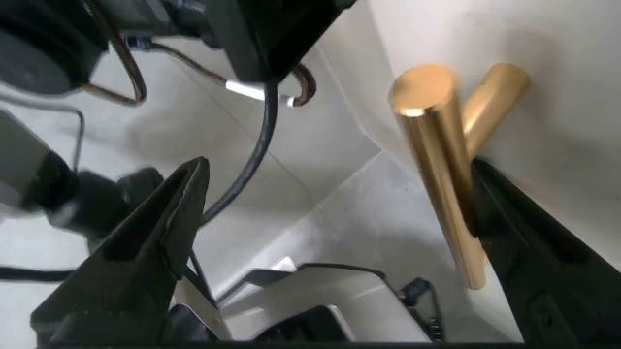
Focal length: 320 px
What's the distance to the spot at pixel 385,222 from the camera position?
Somewhere near 83.2 cm.
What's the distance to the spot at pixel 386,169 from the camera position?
Somewhere near 90.6 cm.
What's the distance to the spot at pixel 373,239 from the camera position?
Somewhere near 82.4 cm.
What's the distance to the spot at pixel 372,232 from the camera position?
Somewhere near 83.6 cm.
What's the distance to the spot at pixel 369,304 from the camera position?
Somewhere near 51.4 cm.
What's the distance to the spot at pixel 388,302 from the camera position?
Somewhere near 49.9 cm.
